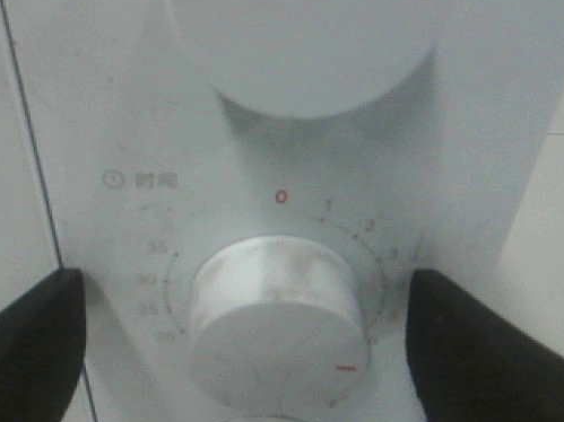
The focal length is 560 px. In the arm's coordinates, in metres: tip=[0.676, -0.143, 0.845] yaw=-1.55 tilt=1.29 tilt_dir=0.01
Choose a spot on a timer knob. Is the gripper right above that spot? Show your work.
Timer knob: at (271, 319)
Spot straight below the gripper: (248, 308)
Error right in the picture ≈ 0.003 m
Error up in the picture ≈ -0.010 m
Picture right, in the arm's axes = (cos(yaw), sin(yaw)) = (cos(-1.55), sin(-1.55)) = (0.021, -1.000)
Picture up, in the arm's axes = (-sin(yaw), cos(yaw)) = (1.000, 0.021)
Move = error right · picture right + error up · picture up = 0.003 · (0.021, -1.000) + (-0.010) · (1.000, 0.021) = (-0.010, -0.003) m
Target = tip + move = (0.676, -0.143) + (-0.010, -0.003) = (0.666, -0.146) m
Length of the move = √((-0.010)² + (-0.003)²) = 0.010 m
Lined up (within 0.02 m)? 0.010 < 0.02, so yes
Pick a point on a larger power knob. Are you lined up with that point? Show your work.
Larger power knob: at (311, 7)
Spot straight below the gripper: (248, 308)
Error right in the picture ≈ 0.004 m
Error up in the picture ≈ -0.008 m (measured in the arm's xy plane; from this camera angle, the point appears above the landing spot)
Picture right, in the arm's axes = (cos(yaw), sin(yaw)) = (cos(-1.55), sin(-1.55)) = (0.021, -1.000)
Picture up, in the arm's axes = (-sin(yaw), cos(yaw)) = (1.000, 0.021)
Move = error right · picture right + error up · picture up = 0.004 · (0.021, -1.000) + (-0.008) · (1.000, 0.021) = (-0.008, -0.004) m
Target = tip + move = (0.676, -0.143) + (-0.008, -0.004) = (0.668, -0.147) m
Length of the move = √((-0.008)² + (-0.004)²) = 0.009 m
Lined up (within 0.02 m)? 0.009 < 0.02, so yes
